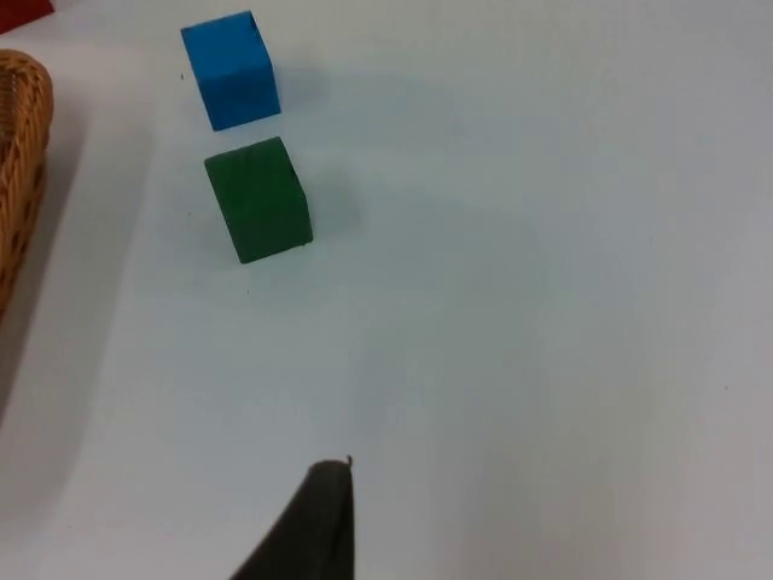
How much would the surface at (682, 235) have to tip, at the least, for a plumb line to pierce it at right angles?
0 deg

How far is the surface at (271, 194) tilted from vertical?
89 deg

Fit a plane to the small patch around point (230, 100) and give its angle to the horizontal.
88 deg

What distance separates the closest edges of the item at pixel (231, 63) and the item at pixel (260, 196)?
0.057 m

